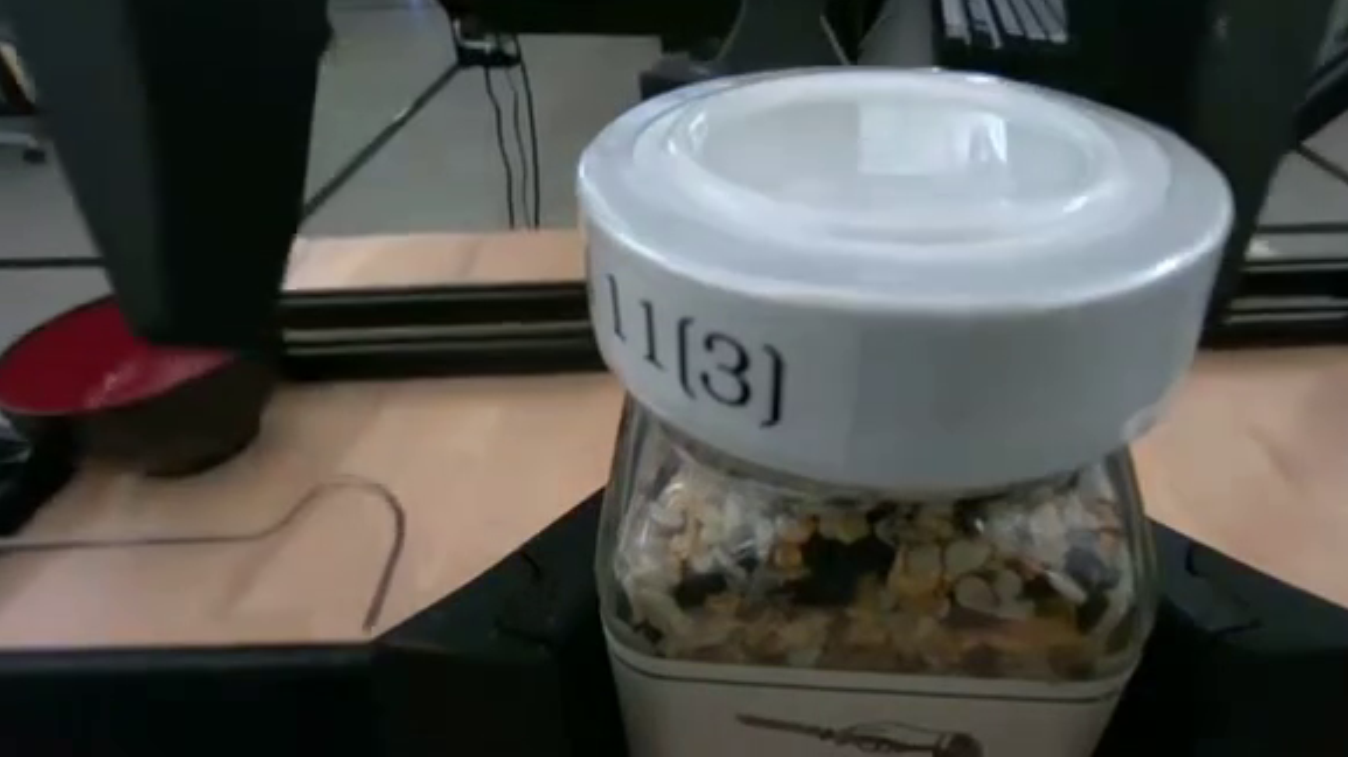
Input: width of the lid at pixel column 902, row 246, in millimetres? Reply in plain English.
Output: 42 mm, roughly.
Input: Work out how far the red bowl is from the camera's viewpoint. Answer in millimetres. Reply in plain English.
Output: The camera is 326 mm from the red bowl.
